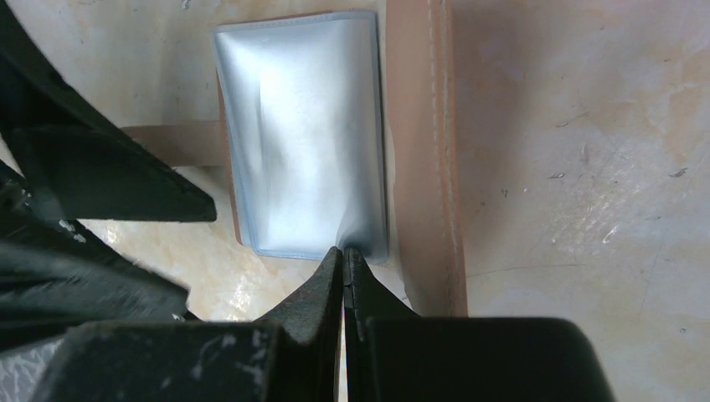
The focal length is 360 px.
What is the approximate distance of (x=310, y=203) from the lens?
0.491 feet

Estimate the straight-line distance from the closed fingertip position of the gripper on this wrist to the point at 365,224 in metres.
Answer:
0.015

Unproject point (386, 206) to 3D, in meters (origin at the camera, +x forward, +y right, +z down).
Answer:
(0.146, 0.012, 0.001)

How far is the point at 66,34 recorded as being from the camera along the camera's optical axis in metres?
0.205

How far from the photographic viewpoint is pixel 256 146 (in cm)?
15.2

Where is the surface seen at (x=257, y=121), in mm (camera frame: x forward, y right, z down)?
(147, -40, -34)

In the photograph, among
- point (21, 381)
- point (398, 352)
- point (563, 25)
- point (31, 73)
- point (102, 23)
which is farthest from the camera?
point (21, 381)

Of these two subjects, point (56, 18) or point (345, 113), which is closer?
point (345, 113)

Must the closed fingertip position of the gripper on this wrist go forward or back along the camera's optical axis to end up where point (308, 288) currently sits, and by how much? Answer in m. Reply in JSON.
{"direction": "back", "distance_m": 0.052}

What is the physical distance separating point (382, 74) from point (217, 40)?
6.9 cm

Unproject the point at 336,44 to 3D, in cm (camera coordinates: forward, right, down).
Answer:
(12.9, -0.7, -5.7)

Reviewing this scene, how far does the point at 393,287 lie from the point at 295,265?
0.052 meters

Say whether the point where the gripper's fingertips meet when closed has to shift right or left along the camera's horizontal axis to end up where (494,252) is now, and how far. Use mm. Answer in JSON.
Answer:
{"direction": "right", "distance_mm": 58}

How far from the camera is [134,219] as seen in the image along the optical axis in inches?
6.87

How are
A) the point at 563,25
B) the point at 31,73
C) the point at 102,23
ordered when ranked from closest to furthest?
the point at 563,25 < the point at 31,73 < the point at 102,23

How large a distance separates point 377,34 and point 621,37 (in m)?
0.078

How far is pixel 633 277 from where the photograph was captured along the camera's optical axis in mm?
122

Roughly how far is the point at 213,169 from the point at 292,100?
0.072m

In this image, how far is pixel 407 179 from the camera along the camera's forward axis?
0.442 ft

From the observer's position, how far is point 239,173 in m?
0.164

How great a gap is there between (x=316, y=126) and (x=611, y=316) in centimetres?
12.8

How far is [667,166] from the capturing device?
0.365 ft

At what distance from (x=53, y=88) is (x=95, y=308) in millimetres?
88

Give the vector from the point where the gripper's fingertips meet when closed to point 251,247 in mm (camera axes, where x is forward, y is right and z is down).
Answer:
(22, -45, 0)

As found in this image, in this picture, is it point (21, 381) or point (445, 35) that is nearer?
point (445, 35)

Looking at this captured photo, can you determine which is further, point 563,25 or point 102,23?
point 102,23

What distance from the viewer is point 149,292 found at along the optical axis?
122mm
